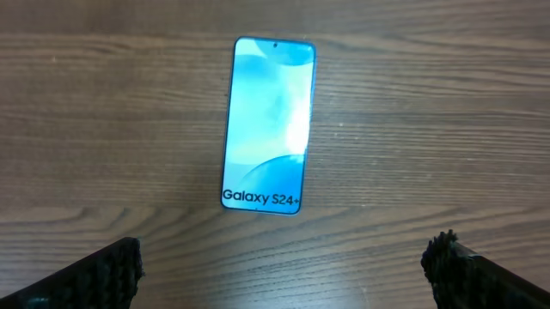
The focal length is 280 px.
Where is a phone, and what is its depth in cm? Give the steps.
Location: (273, 63)
Edges: (259, 211), (276, 40)
Size in the image = sqrt((276 - 259)^2 + (211 - 40)^2) = 172 px
Actual size ≈ 15.7 cm
Distance from the camera = focal length * actual size / size in the image = 280 * 15.7 / 172 = 25.6 cm
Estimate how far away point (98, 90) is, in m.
0.260
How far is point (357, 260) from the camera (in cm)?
27.1
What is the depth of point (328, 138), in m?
0.264
